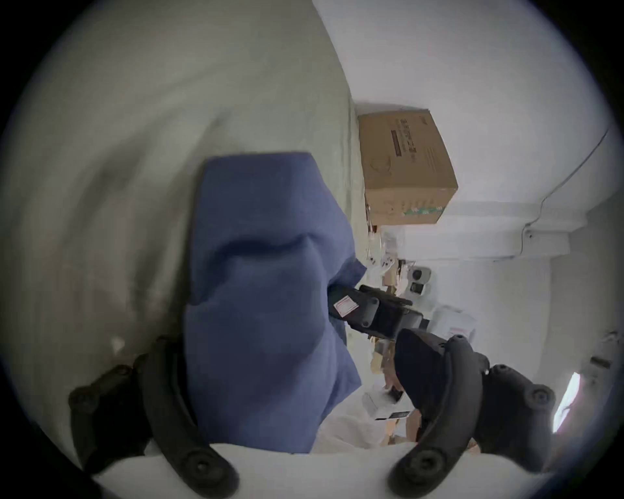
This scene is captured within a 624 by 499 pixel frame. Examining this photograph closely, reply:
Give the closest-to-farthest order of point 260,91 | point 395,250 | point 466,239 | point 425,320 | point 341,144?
point 260,91 < point 425,320 < point 341,144 < point 395,250 < point 466,239

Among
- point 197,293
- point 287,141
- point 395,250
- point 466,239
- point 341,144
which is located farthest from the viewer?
point 466,239

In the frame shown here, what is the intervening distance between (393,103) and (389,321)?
1.25 m

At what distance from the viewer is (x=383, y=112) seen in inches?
35.96

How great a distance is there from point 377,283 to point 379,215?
1.506 feet

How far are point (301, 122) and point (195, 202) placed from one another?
0.16m

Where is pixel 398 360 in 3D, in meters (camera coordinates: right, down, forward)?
(0.051, 0.065, 0.089)

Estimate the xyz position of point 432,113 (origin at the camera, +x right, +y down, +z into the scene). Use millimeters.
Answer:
(783, -888, 812)

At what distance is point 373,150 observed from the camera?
882mm

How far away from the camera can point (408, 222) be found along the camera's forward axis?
116.6 centimetres

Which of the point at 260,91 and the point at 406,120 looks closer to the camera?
the point at 260,91

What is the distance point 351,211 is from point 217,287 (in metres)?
0.39

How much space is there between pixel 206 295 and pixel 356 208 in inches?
19.90

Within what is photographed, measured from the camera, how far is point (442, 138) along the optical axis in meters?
0.98

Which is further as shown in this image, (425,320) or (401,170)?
(401,170)

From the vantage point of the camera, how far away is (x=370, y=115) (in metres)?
0.94

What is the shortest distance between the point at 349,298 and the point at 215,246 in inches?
5.86

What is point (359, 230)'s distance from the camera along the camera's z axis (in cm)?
56.5

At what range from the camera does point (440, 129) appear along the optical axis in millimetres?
916

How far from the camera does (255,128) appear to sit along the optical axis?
104mm

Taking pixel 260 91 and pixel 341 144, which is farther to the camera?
pixel 341 144

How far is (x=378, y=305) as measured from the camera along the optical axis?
0.18 metres

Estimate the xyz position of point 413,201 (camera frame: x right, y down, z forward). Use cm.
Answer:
(55.5, -26.6, 89.5)
